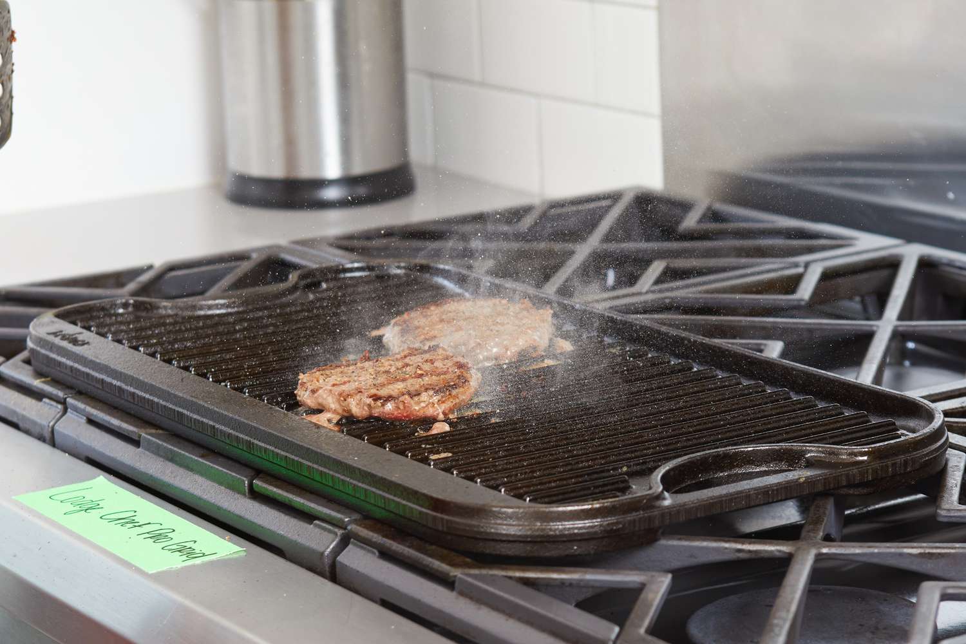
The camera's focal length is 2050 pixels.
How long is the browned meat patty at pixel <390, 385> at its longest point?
My estimate is 9.1 cm.
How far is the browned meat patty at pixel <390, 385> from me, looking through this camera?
It's roughly 101.6 cm from the lens.
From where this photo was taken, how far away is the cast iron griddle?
Maybe 97.7 cm.
